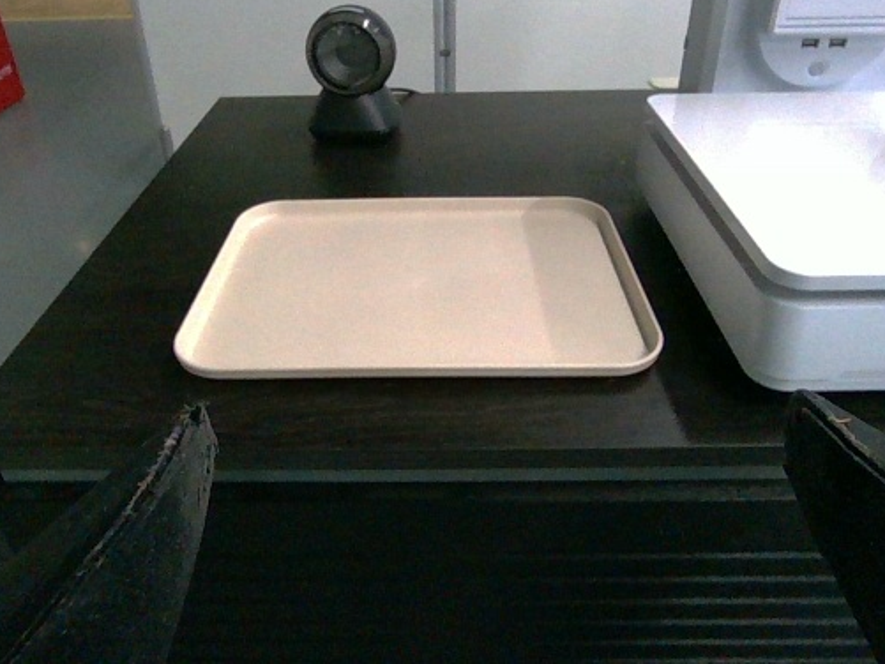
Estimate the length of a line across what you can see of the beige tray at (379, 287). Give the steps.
Physical span ≈ 30.0 cm
Opposite edges: (200, 288), (639, 286)
Span in pixels = √((639 - 200)² + (288 - 286)²) = 439 px
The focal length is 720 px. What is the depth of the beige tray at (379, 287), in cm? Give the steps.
Depth = focal length × physical span / span in pixels = 720 × 30.0 / 439 = 49.2 cm
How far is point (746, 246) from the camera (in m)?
0.388
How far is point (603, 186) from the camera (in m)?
0.641
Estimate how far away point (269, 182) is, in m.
0.672
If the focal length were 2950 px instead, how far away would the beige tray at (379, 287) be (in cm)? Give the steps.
Depth = focal length × physical span / span in pixels = 2950 × 30.0 / 439 = 201.6 cm
